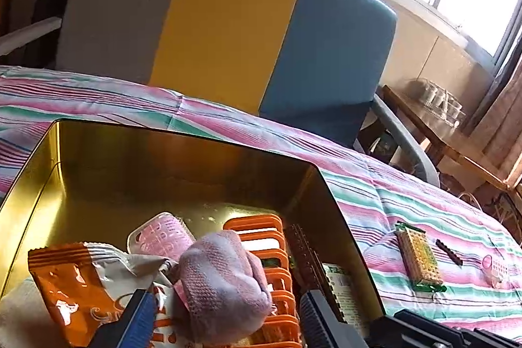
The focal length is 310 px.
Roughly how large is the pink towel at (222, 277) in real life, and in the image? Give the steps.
Real size ≈ 5.4 cm
Edge pixels: (211, 233), (238, 340)
Apparent size = √((238 − 211)² + (340 − 233)²) = 110 px
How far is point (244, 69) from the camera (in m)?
0.895
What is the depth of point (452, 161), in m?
1.312
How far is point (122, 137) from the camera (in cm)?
27.4
